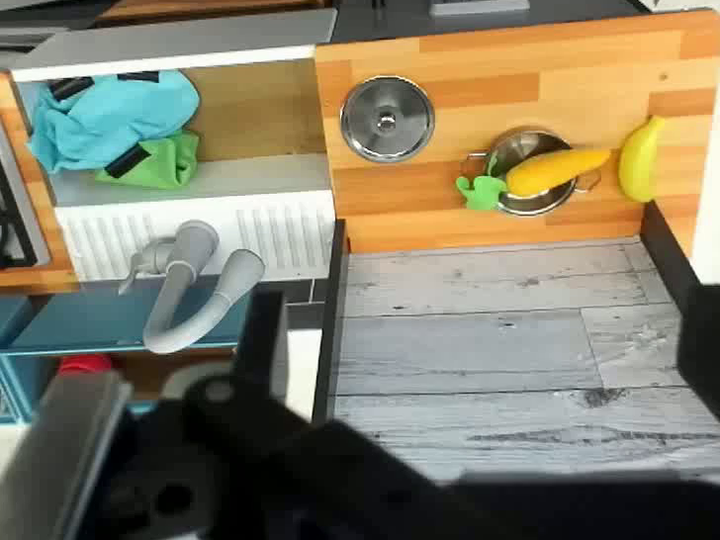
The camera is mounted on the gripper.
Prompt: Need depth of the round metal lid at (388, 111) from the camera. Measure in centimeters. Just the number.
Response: 75.2

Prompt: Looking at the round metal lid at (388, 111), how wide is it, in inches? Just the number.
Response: 3.8

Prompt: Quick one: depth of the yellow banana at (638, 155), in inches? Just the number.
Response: 29.6

